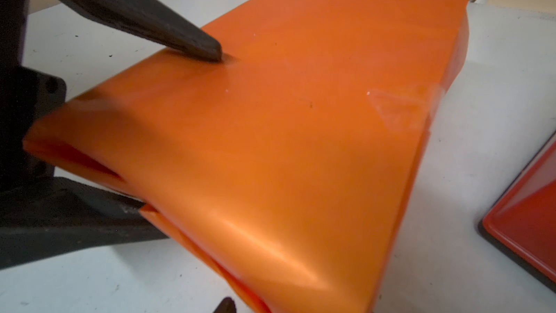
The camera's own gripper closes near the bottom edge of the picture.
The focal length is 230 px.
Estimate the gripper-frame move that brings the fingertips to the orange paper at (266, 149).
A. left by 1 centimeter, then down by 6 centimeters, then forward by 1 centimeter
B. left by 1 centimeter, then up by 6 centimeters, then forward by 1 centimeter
B. left by 1 centimeter, then up by 6 centimeters, then forward by 1 centimeter
